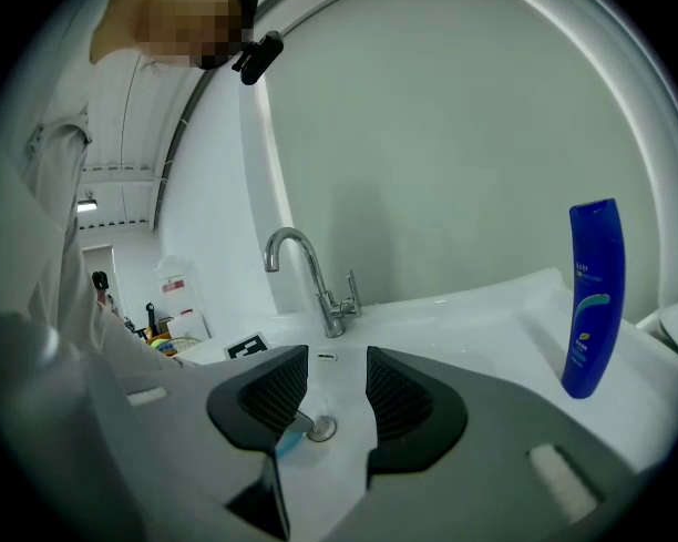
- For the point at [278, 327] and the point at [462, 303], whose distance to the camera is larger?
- The point at [278, 327]
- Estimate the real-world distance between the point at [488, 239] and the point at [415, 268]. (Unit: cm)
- 21.6 centimetres
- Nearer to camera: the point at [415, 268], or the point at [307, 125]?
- The point at [415, 268]
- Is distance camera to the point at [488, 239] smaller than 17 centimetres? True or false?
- False
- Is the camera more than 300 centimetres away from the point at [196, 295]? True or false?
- False
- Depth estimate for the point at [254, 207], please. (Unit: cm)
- 55.0 centimetres
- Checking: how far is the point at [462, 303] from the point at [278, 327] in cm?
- 51.6 centimetres
